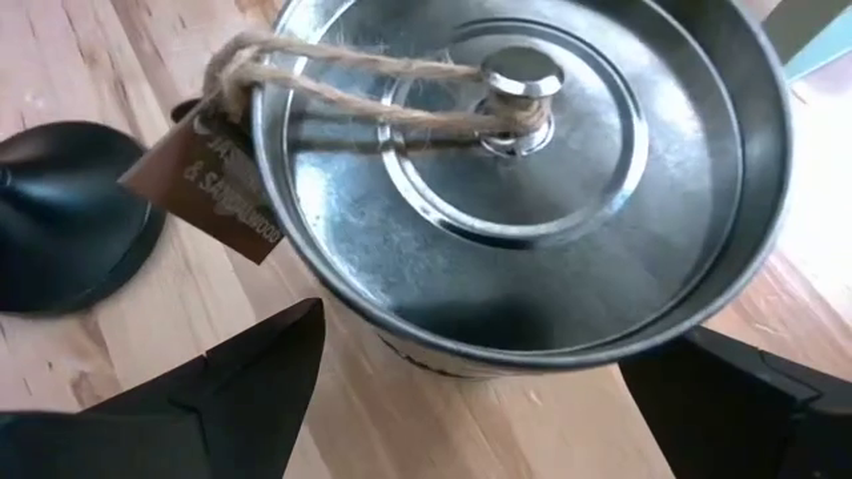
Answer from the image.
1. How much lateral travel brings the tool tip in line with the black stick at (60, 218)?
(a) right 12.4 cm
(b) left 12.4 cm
b
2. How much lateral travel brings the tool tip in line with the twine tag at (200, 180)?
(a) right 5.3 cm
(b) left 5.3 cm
b
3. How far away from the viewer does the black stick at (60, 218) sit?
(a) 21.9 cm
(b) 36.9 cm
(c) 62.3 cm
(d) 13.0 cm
d
